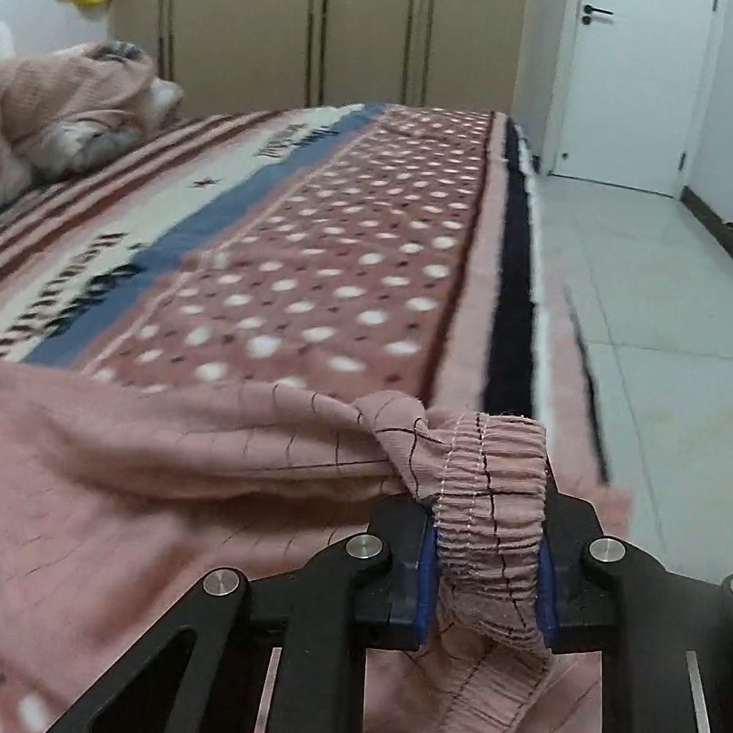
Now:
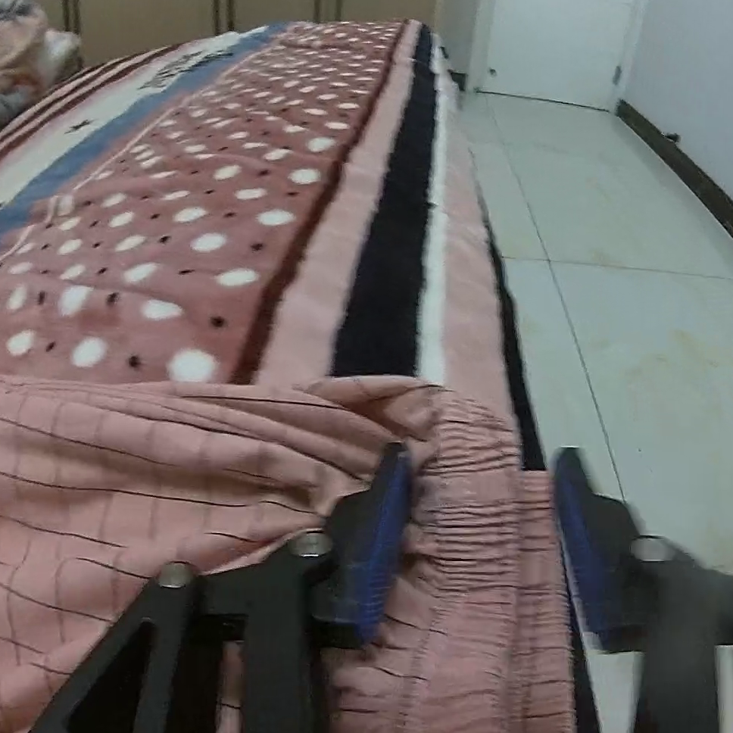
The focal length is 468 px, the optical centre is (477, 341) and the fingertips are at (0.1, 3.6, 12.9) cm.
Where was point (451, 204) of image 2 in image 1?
[549, 302]
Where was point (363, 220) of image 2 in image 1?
[488, 313]
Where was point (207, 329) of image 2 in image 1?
[386, 383]
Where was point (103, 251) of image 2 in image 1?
[276, 309]
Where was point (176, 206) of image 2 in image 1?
[334, 282]
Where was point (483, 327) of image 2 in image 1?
[576, 398]
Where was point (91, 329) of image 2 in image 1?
[286, 371]
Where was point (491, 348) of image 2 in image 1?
[581, 414]
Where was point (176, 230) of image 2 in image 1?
[340, 303]
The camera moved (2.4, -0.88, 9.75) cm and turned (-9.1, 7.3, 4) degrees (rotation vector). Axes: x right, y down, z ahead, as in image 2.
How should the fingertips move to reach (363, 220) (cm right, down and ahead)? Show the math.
In image 1: (488, 313)
Lens distortion: too large to triangulate
Depth by eye ≈ 25.4 cm
Right of the camera ≈ -6.5 cm
Down from the camera ≈ -6.8 cm
From the fingertips = (right, down, depth) - fingertips = (-6.5, -6.8, 25.4) - (0.1, 3.6, 12.9) = (-6.6, -10.4, 12.5) cm
Between the fingers? no
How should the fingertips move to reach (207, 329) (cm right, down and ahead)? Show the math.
In image 1: (386, 383)
Lens distortion: too large to triangulate
Depth by eye ≈ 17.1 cm
Right of the camera ≈ -11.2 cm
Down from the camera ≈ -0.5 cm
From the fingertips = (right, down, depth) - fingertips = (-11.2, -0.5, 17.1) - (0.1, 3.6, 12.9) = (-11.3, -4.1, 4.2) cm
Between the fingers? no
